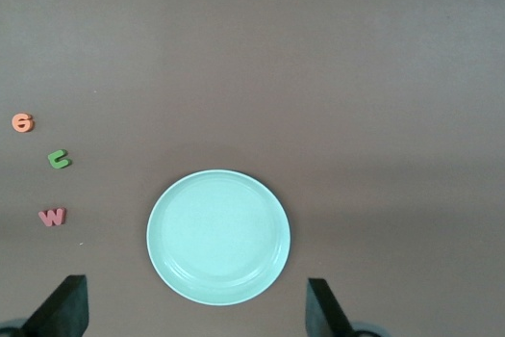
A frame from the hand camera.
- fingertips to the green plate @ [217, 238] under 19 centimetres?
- no
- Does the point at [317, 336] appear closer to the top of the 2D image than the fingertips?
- no
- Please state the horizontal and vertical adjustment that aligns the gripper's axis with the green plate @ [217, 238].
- right 0.5 centimetres; down 10.7 centimetres
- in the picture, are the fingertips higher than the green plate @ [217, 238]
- no
